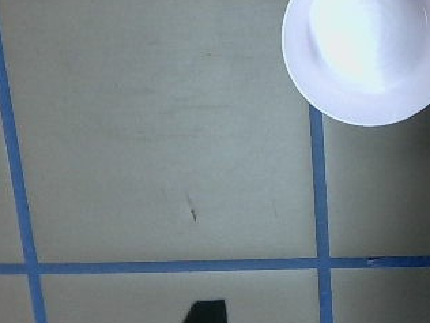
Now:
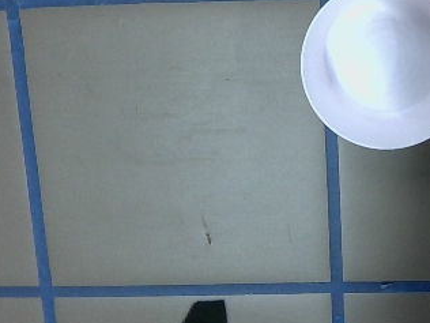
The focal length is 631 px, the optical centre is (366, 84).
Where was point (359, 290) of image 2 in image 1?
[346, 266]
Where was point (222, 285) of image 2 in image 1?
[209, 261]
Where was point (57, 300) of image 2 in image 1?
[44, 277]
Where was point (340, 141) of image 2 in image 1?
[325, 117]
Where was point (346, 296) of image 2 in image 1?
[332, 271]
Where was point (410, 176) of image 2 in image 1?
[395, 152]
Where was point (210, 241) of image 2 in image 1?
[195, 218]
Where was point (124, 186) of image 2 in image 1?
[106, 163]
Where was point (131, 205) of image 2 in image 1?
[114, 182]
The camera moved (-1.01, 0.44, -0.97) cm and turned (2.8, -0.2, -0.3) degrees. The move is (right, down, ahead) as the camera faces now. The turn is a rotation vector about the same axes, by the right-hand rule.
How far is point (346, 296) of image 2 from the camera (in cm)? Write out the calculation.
In image 1: (332, 271)
Lens distortion: small
Without the rotation = (332, 271) rotated by (-2.8, 0.2, 0.3) degrees = (333, 305)
Shift in x = 333 - 346 = -13 px
Pixels from centre = 333 - 366 = -33 px
Depth = (focal length × move right - pixels from centre × move ahead) / shift = (631 × (-1.01) - (-33) × (-0.97)) / (-13) = (-637.31 - 32.01) / (-13) = -669.32 / (-13) = 51.5 cm
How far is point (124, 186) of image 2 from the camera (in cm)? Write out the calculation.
In image 1: (106, 163)
Lens distortion: small
Without the rotation = (106, 163) rotated by (-2.8, 0.2, 0.3) degrees = (106, 193)
Shift in x = 106 - 124 = -18 px
Pixels from centre = 106 - 366 = -260 px
Depth = (focal length × move right - pixels from centre × move ahead) / shift = (631 × (-1.01) - (-260) × (-0.97)) / (-18) = (-637.31 - 252.2) / (-18) = -889.51 / (-18) = 49.4 cm
